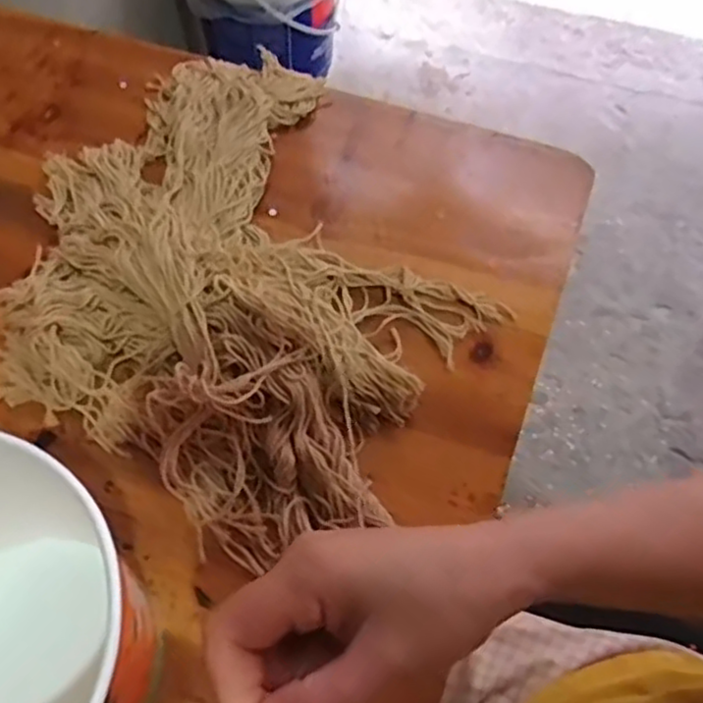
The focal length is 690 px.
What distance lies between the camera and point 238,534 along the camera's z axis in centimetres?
38.2

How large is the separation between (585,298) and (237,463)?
3.216 ft

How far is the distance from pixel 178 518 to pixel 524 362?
0.756 ft

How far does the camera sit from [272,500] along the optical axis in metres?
0.391

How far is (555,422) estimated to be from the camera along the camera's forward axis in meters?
1.154

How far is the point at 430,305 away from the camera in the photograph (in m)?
0.452

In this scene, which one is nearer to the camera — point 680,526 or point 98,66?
point 680,526

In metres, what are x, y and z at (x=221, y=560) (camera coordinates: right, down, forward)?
(-0.072, 0.116, 0.383)

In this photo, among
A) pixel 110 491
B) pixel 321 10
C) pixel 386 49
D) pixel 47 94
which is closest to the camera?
pixel 110 491

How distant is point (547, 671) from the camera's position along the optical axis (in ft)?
1.598

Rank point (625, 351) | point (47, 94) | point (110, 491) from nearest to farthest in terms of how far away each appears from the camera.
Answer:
point (110, 491) < point (47, 94) < point (625, 351)

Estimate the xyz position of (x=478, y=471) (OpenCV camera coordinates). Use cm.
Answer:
(7.5, 7.1, 40.4)

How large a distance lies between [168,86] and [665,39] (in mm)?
1382

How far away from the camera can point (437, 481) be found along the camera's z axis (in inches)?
15.91

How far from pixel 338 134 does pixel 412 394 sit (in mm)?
226

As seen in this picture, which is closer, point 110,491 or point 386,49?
point 110,491

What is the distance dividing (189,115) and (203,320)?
20.4 centimetres

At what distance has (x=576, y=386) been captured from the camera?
118.2 centimetres

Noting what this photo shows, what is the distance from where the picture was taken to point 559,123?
1457 millimetres

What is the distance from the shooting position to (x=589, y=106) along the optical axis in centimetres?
146.9

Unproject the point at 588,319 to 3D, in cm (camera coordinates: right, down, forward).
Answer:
(41.7, -5.6, 121.3)

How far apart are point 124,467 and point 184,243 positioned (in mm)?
140
